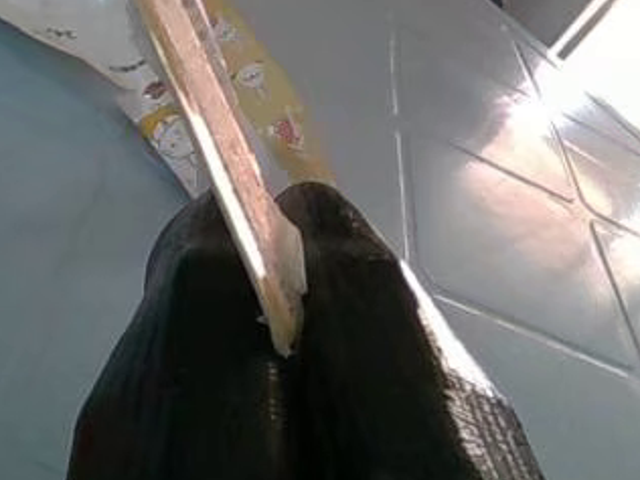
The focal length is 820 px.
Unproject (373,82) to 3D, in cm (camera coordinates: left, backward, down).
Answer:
(-2.4, -38.0, -7.3)

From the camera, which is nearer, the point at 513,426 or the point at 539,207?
the point at 513,426

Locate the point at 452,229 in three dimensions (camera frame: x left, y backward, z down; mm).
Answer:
(-48, -315, -4)

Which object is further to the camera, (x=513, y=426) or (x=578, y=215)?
(x=578, y=215)

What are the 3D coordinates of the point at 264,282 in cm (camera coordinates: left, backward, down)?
(0.5, -6.7, 0.3)

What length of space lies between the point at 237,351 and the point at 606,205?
0.405m

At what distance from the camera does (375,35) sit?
0.430 metres

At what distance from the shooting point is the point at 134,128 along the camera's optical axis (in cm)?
22.5

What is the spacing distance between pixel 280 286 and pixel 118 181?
0.146m

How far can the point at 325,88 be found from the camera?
13.53 inches

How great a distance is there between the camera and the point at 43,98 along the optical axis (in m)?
0.211

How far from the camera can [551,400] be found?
0.269 metres

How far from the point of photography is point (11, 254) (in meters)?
0.167

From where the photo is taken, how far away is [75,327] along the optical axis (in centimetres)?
16.4

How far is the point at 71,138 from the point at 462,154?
21.2 centimetres

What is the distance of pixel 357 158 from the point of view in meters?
0.312

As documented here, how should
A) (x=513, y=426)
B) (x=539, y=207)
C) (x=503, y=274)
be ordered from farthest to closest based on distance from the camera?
(x=539, y=207) > (x=503, y=274) > (x=513, y=426)

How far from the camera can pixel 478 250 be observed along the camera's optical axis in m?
0.315

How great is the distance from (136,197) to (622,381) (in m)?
0.188

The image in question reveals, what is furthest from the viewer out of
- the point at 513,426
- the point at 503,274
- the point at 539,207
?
the point at 539,207

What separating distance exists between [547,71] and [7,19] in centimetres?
43.4

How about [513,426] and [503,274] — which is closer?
[513,426]

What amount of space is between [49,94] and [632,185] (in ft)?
1.205
